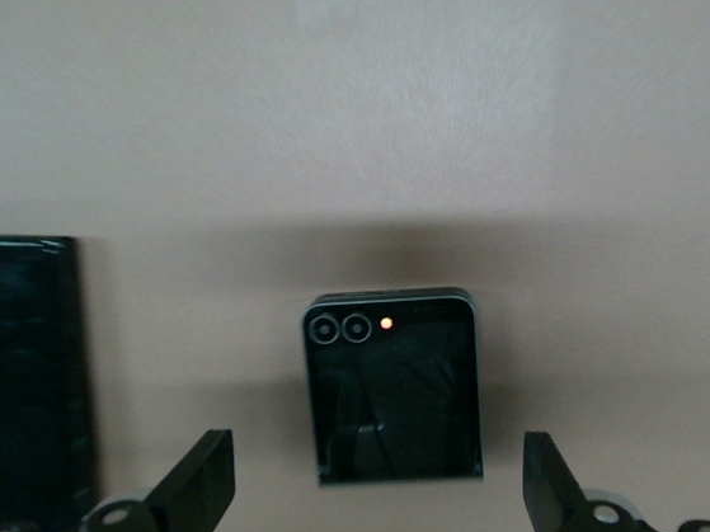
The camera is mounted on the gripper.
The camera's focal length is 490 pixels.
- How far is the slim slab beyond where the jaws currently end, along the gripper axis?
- About 4.5 centimetres.
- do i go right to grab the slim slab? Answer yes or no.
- No.
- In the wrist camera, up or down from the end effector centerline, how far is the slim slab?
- Up 0.6 centimetres.
